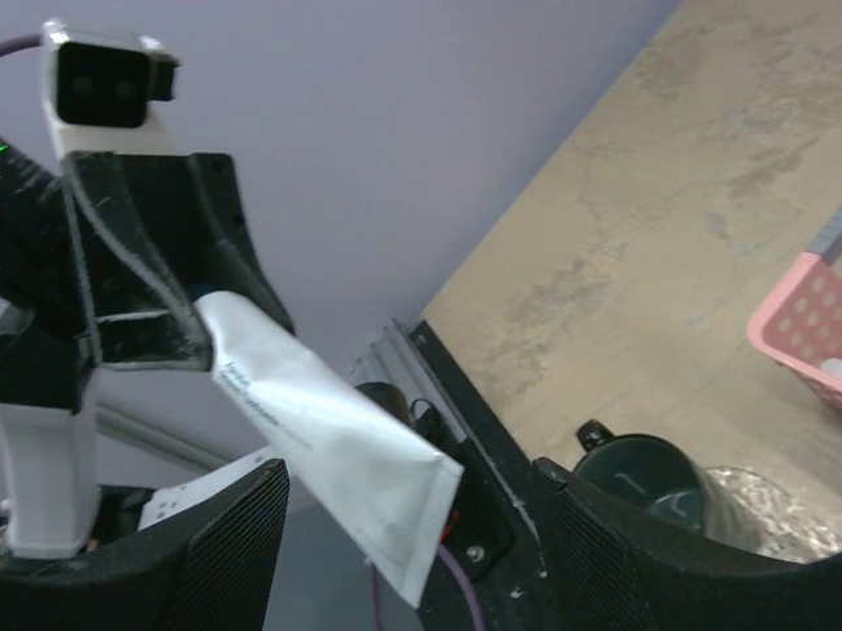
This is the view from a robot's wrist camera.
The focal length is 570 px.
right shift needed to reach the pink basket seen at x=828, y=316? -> yes
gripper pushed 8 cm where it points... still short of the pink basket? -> yes
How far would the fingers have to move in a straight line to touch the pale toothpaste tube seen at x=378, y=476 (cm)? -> 2.0 cm
